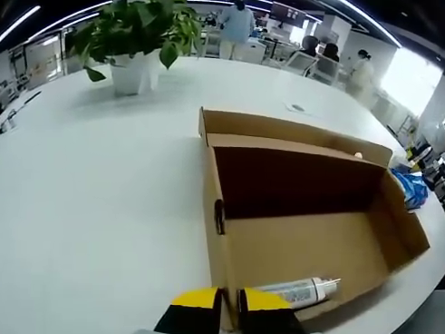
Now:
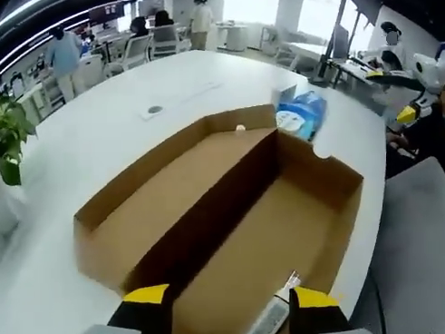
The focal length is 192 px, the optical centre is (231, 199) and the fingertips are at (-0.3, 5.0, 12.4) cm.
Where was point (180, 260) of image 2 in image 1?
[257, 200]
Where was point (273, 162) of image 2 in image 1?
[368, 195]
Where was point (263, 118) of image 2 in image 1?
[379, 156]
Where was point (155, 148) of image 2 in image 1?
[288, 121]
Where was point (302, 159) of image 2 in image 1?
[390, 205]
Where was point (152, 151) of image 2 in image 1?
[285, 121]
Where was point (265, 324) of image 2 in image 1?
[285, 293]
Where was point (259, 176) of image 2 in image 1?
[352, 197]
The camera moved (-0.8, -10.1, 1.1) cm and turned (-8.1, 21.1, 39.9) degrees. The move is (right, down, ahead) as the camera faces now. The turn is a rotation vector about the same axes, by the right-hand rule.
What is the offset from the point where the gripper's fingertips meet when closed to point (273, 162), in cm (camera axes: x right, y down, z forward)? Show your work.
Same point in image 1: (368, 195)
Lens distortion: too large to triangulate
Estimated depth ≈ 31.0 cm
Right of the camera ≈ 6.9 cm
Down from the camera ≈ -6.1 cm
Offset = (right, down, depth) - fingertips = (6.9, -6.1, 31.0) - (-0.3, 5.0, 12.4) = (7.2, -11.1, 18.6) cm
Between the fingers? no
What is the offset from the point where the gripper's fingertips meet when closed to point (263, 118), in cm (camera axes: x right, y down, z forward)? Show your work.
Same point in image 1: (379, 156)
Lens distortion: too large to triangulate
Estimated depth ≈ 28.2 cm
Right of the camera ≈ 5.0 cm
Down from the camera ≈ -12.9 cm
Offset = (right, down, depth) - fingertips = (5.0, -12.9, 28.2) - (-0.3, 5.0, 12.4) = (5.3, -17.9, 15.8) cm
Between the fingers? no
